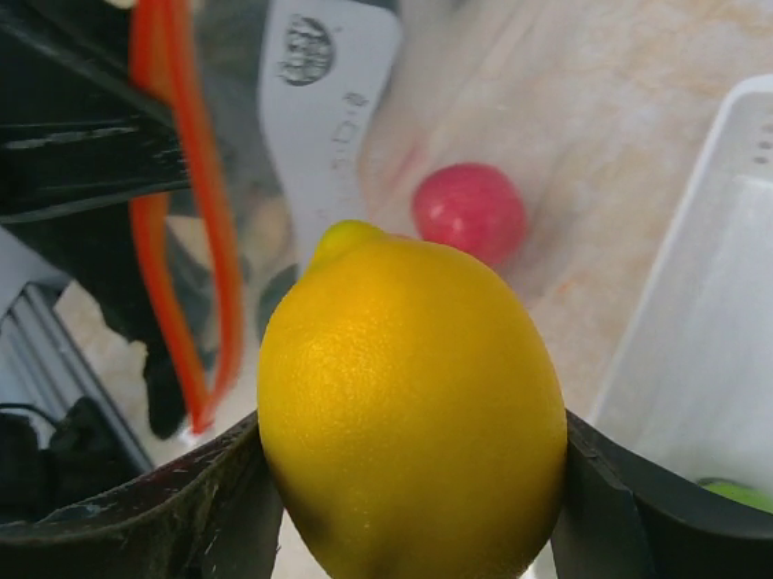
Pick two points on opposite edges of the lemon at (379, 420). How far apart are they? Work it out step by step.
Physical size ≈ 6.1 cm
Opposite edges: (258, 386), (562, 473)
Apparent size = √((562 - 258)² + (473 - 386)²) = 316 px
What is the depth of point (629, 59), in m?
0.400
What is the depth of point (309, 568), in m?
0.414
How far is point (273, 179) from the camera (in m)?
0.202
